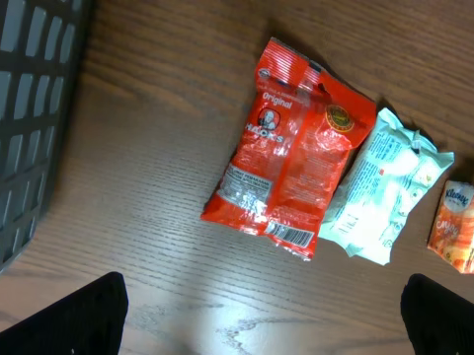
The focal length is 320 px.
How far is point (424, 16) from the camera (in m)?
0.28
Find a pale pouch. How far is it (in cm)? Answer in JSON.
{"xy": [383, 187], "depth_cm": 28.6}
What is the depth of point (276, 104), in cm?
25.5
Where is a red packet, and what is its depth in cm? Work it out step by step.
Position in the image: (289, 148)
Edge pixels: (260, 235), (325, 69)
Size in pixels = sqrt((325 - 260)^2 + (235 - 69)^2) = 178 px
Actual size ≈ 15.2 cm
Distance from the camera = focal length * actual size / size in pixels = 320 * 15.2 / 178 = 27.3 cm
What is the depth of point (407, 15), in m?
0.28
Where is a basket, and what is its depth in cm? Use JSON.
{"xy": [3, 118], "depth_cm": 16.7}
